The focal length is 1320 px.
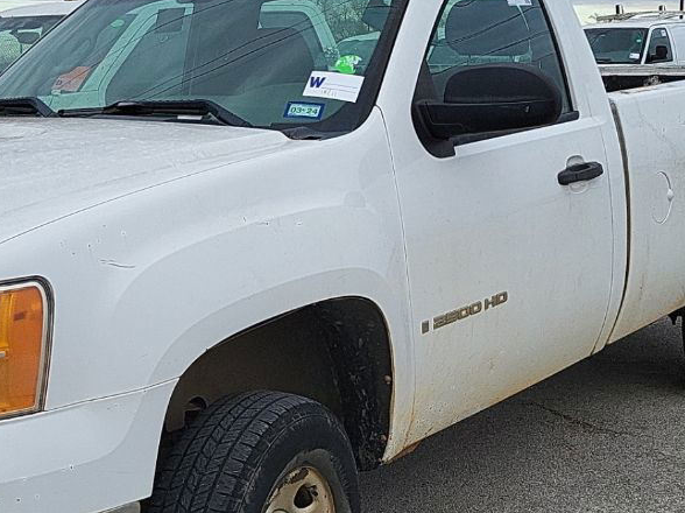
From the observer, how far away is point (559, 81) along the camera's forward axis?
464cm

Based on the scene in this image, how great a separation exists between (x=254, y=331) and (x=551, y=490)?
1.90 m

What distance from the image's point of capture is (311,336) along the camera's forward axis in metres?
3.66

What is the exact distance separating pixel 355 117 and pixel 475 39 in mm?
844

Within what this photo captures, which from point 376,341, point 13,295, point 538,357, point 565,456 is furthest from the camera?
point 565,456

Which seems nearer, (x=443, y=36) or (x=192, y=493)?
(x=192, y=493)

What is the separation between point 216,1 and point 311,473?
1767 millimetres

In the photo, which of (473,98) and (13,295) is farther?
(473,98)

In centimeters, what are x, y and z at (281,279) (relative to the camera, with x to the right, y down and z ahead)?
(-14, 5, 313)

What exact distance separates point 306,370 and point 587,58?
1.77 metres

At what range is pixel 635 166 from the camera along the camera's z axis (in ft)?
15.7

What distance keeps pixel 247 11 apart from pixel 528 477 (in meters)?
2.08

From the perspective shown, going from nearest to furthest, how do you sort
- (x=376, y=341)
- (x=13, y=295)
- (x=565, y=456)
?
(x=13, y=295) → (x=376, y=341) → (x=565, y=456)

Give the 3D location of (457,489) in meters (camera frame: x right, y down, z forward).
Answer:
(0.42, 0.86, 4.91)

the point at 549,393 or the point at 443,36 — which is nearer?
the point at 443,36

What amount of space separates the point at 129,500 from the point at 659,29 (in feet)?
59.8

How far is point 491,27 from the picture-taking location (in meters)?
4.39

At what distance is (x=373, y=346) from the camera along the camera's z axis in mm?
3575

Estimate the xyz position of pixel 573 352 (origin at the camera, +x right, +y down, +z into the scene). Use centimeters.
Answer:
(81, 33, 464)

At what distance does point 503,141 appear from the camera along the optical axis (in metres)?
4.13

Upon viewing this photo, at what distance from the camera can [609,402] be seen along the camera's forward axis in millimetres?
6045

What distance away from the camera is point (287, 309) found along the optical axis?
3.17 meters
